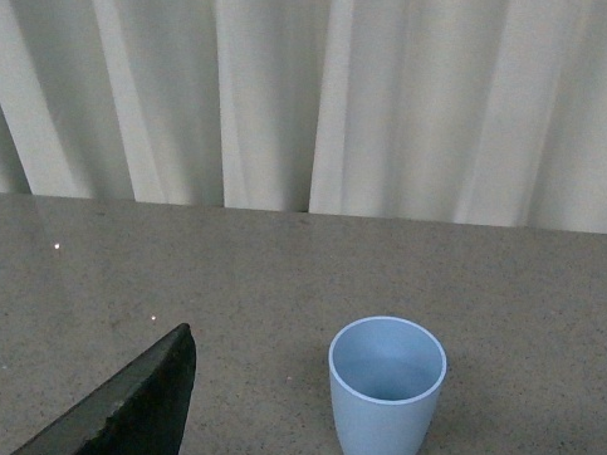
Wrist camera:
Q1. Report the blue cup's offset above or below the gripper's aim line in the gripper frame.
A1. down 207mm

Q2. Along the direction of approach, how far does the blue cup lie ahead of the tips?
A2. 204mm

